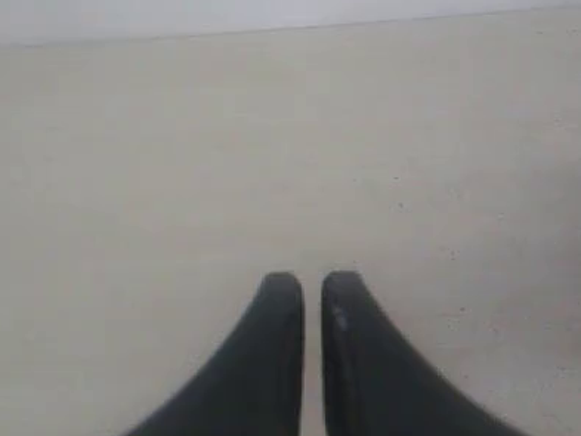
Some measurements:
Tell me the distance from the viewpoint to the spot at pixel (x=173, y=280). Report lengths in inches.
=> 15.9 inches
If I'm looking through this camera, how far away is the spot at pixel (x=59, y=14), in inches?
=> 25.7 inches
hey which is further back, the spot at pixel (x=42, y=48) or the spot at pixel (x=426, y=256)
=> The spot at pixel (x=42, y=48)
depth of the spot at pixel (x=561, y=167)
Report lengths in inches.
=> 18.0 inches
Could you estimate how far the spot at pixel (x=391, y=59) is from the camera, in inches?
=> 23.6 inches
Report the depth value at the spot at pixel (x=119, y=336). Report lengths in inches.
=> 14.8 inches
